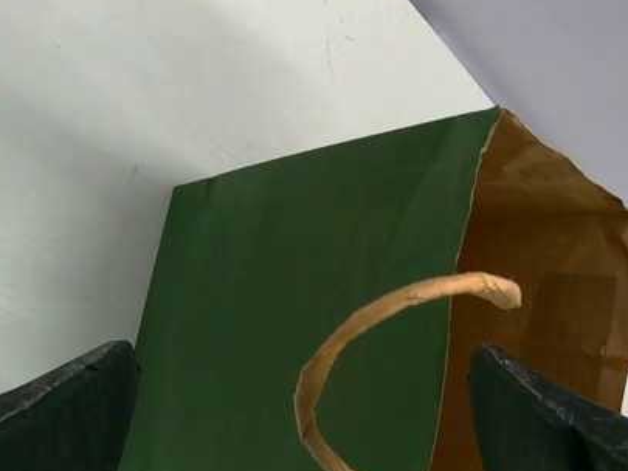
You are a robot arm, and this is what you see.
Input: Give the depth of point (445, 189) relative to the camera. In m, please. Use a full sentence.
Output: The range from the camera to point (445, 189) is 0.215 meters.
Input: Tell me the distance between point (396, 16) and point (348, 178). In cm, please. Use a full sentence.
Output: Between point (396, 16) and point (348, 178), the distance is 36.5 centimeters.
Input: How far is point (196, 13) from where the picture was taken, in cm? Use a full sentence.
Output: The estimated depth of point (196, 13) from the camera is 44.7 centimeters.
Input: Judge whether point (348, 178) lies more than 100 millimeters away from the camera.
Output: Yep.
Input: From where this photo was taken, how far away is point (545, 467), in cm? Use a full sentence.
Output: The estimated depth of point (545, 467) from the camera is 9.5 centimeters.
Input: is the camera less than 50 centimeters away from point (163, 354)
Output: Yep.
